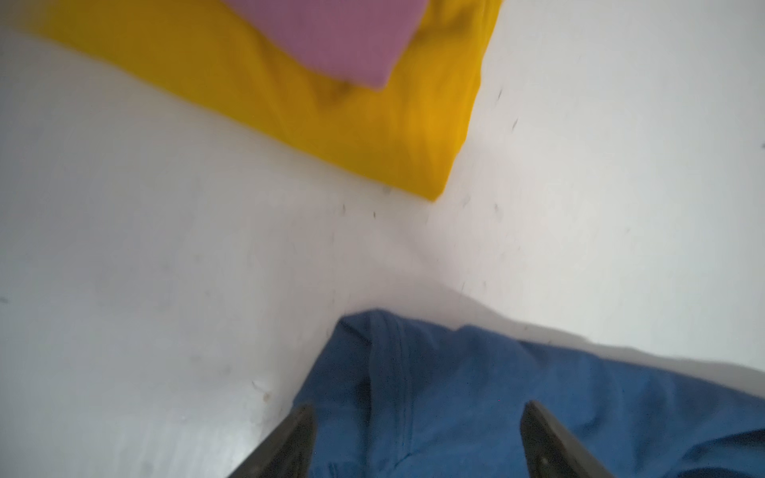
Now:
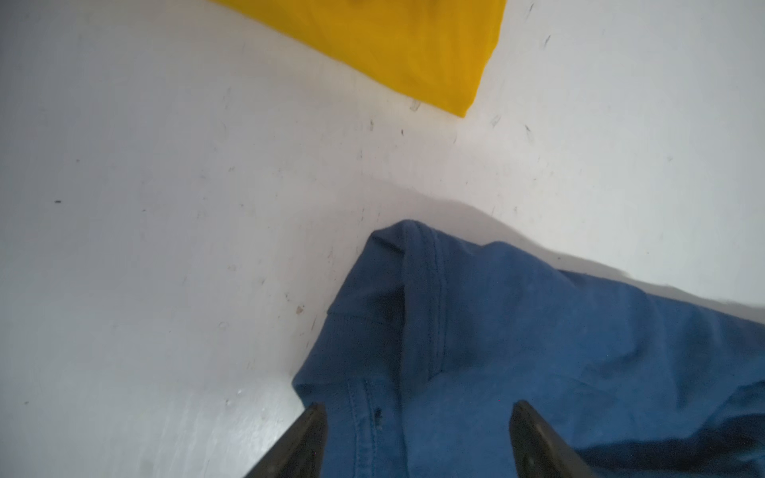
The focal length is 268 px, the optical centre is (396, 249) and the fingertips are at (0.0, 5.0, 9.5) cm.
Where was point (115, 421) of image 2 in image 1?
out of view
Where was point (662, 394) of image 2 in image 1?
[619, 461]
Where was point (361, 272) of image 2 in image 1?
[328, 360]
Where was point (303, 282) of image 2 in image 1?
[270, 368]
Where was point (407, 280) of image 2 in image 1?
[376, 371]
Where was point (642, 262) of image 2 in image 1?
[604, 326]
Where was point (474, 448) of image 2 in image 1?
out of view
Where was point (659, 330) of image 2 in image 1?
[617, 397]
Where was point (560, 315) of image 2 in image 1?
[525, 391]
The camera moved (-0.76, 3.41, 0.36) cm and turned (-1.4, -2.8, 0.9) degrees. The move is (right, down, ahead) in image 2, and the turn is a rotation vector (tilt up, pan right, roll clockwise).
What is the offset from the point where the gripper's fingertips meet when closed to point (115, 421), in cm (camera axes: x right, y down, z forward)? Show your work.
Same point in image 1: out of view, so can't triangulate
Estimated depth ≈ 10.6 cm
Right of the camera ≈ -11.2 cm
Down from the camera ≈ 6.3 cm
From the fingertips = (right, down, depth) − fingertips = (-11.2, 6.3, 10.6) − (0.0, 5.0, 9.5) = (-11.2, 1.3, 1.1) cm
Between the fingers? no
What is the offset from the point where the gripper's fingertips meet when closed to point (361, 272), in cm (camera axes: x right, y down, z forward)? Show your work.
Same point in image 1: (328, 360)
Lens distortion: small
Corrected for the turn = (328, 360) rotated by (1.4, 2.8, -0.9) degrees = (344, 352)
Disparity in y = 352 − 272 = 80 px
Pixels from centre = 352 − 249 = 103 px
Depth = (focal length × move down − pixels from centre × move ahead) / disparity = (268 × 3.41 − 103 × 0.36) / 80 = (913.88 − 37.08) / 80 = 876.8 / 80 = 11.0 cm
Right of the camera = (x − centre x) × depth / focal length = (361 − 396) × 11.0 / 268 = -1.4 cm
Down from the camera = (y − centre y) × depth / focal length = (272 − 249) × 11.0 / 268 = 0.9 cm
From the fingertips = (right, down, depth) − fingertips = (-1.4, 0.9, 11.0) − (0.0, 5.0, 9.5) = (-1.4, -4.1, 1.5) cm
Between the fingers? no
